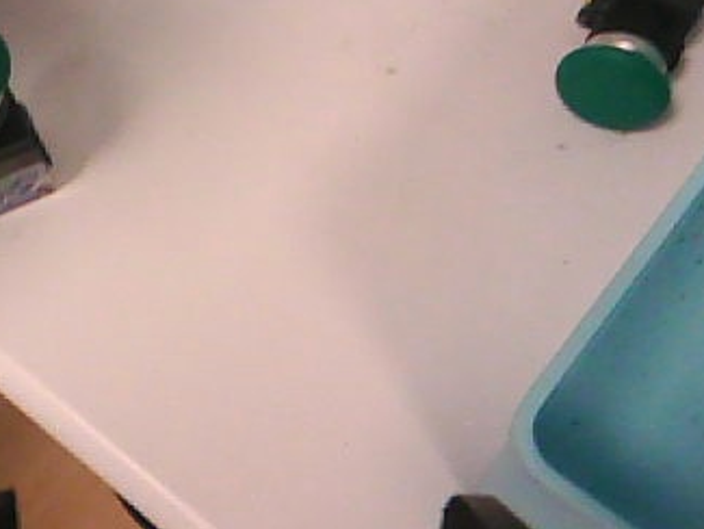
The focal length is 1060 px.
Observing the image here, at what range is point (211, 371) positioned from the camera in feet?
1.14

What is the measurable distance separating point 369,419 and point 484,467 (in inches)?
1.53

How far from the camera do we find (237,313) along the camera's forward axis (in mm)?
357

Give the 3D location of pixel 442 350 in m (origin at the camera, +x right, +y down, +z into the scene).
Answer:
(0.030, 0.029, 0.359)

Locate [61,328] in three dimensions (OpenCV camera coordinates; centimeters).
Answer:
(-9.7, 2.1, 34.9)

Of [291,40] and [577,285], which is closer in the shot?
[577,285]

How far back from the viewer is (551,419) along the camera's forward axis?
34.8cm

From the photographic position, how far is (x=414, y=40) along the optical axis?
0.41 m

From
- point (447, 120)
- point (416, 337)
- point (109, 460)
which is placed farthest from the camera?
point (447, 120)

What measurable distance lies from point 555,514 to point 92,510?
0.88 m

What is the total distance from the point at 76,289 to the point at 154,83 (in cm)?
8.5

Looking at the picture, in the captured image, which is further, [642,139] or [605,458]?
[642,139]

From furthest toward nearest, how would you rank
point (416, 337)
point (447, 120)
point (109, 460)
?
point (447, 120) > point (416, 337) > point (109, 460)

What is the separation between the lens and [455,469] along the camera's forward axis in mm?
343

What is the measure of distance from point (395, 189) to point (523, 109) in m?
0.06

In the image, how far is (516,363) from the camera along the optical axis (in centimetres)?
35.9

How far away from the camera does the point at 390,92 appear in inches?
15.63

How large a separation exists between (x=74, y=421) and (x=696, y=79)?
0.25m

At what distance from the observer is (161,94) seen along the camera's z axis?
388 millimetres

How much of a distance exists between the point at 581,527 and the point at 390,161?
16.7 cm

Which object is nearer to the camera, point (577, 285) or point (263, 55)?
point (577, 285)

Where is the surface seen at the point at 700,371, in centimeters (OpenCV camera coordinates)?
(11.1, 3.5, 35.9)

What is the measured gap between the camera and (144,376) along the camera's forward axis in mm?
346
